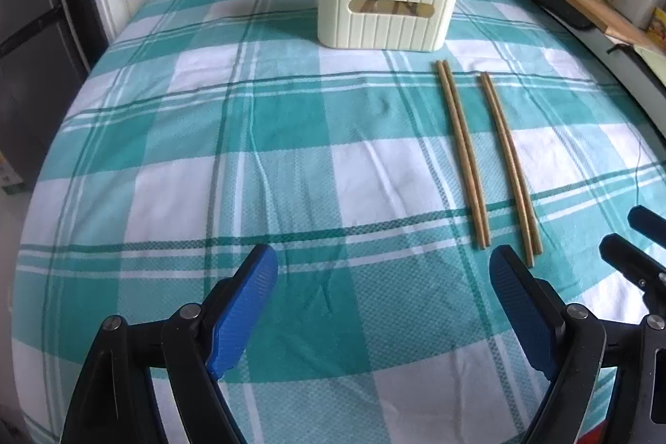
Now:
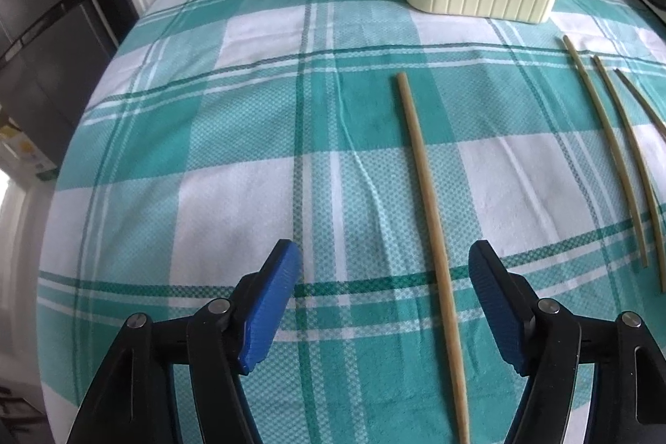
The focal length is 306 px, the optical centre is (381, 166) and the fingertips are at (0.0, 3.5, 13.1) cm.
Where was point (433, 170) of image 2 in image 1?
[309, 164]
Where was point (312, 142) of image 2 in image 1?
[228, 146]
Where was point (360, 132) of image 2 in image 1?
[262, 139]
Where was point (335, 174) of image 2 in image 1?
[240, 167]
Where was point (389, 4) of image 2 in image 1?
[303, 42]
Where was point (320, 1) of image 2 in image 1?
[250, 40]
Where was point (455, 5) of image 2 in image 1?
[354, 41]
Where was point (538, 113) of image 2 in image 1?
[406, 123]
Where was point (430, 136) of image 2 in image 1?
[311, 141]
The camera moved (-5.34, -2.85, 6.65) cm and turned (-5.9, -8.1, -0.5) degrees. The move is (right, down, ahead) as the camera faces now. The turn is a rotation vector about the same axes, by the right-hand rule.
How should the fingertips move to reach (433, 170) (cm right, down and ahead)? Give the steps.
In image 1: (309, 164)
Lens distortion: small
Corrected for the turn = (309, 164) rotated by (5.9, 8.1, 0.5) degrees = (353, 132)
Parallax in x = 353 - 433 = -80 px
Pixels from centre = 353 - 381 = -28 px
Depth = (focal length × move right - pixels from centre × move ahead) / parallax = (306 × (-5.34) - (-28) × 6.65) / (-80) = (-1634.04 - (-186.2)) / (-80) = -1447.84 / (-80) = 18.1 cm
Right of the camera = (x - centre x) × depth / focal length = (433 - 381) × 18.1 / 306 = 3.1 cm
Down from the camera = (y - centre y) × depth / focal length = (170 - 166) × 18.1 / 306 = 0.2 cm
Offset = (right, down, depth) - fingertips = (3.1, 0.2, 18.1) - (0.0, 3.5, 13.1) = (3.1, -3.3, 5.0) cm
Between the fingers? no
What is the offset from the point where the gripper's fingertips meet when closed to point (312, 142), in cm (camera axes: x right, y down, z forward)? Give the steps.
In image 1: (228, 146)
Lens distortion: too large to triangulate
Depth by eye ≈ 18.3 cm
Right of the camera = (x - centre x) × depth / focal length = (312 - 381) × 18.3 / 306 = -4.1 cm
Down from the camera = (y - centre y) × depth / focal length = (142 - 166) × 18.3 / 306 = -1.4 cm
Offset = (right, down, depth) - fingertips = (-4.1, -1.4, 18.3) - (0.0, 3.5, 13.1) = (-4.1, -4.9, 5.2) cm
Between the fingers? no
